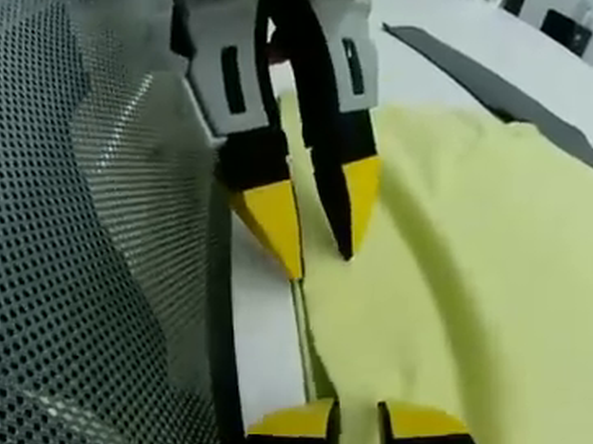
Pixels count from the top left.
proximity winner the surface at x=552, y=395 vs the surface at x=289, y=111	the surface at x=552, y=395
estimated depth of the surface at x=569, y=0	1.768 m
further back: the surface at x=572, y=386 or the surface at x=484, y=119	the surface at x=484, y=119
the surface at x=420, y=244 vs the surface at x=363, y=97 nearer camera	the surface at x=363, y=97
the surface at x=289, y=111 distance from the surface at x=552, y=395	0.252 m
true distance the surface at x=420, y=244 to the surface at x=569, y=0	3.277 m
